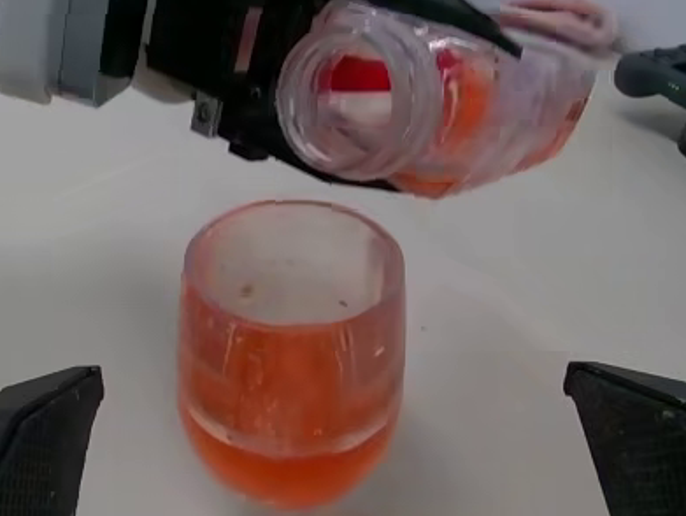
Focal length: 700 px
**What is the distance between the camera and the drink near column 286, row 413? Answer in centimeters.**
Looks like 17.9 cm.

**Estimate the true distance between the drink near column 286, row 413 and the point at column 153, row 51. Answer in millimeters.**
Estimated: 111 mm.

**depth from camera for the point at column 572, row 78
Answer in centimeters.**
That's 20.4 cm.

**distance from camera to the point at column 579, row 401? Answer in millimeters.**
It's 105 mm away.

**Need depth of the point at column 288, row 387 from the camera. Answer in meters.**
The camera is 0.176 m from the point at column 288, row 387.

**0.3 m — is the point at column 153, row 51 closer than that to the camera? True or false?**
True

